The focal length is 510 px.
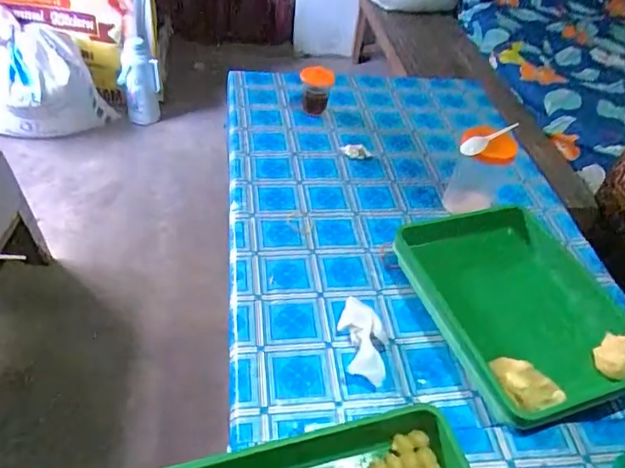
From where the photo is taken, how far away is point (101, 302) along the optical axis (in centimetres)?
164.0

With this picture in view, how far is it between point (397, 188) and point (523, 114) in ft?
3.500

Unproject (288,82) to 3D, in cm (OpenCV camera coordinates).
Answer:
(-6.0, -37.9, 126.3)

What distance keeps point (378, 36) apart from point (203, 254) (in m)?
1.541

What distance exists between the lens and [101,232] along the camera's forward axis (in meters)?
1.746

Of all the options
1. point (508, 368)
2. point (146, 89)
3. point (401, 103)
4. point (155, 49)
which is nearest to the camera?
point (508, 368)

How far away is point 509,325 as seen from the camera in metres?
0.879

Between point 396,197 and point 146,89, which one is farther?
point 146,89

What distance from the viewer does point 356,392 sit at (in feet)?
2.299

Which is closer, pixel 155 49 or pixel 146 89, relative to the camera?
pixel 146 89

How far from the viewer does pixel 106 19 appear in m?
2.036

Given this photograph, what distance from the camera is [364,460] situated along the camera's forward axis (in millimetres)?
593

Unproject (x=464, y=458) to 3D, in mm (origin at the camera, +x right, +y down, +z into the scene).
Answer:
(182, 270, 607)

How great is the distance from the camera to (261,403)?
0.680 m

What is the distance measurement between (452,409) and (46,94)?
6.245 ft

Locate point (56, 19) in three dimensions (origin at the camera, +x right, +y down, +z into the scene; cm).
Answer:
(-107.1, -90.0, 211.4)

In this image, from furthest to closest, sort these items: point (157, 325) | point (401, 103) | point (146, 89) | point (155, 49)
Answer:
point (155, 49) → point (146, 89) → point (157, 325) → point (401, 103)

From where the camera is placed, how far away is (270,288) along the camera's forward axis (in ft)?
2.704

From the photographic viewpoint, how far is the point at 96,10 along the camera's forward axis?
2.050 meters

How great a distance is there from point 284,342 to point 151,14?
2256 mm

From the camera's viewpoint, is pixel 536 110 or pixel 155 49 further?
pixel 155 49

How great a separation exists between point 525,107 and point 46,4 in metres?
1.938

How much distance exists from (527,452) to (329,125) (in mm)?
778
